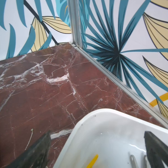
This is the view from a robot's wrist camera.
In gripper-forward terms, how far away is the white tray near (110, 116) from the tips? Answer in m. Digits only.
0.051
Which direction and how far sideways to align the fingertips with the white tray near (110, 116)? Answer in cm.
right 2.1
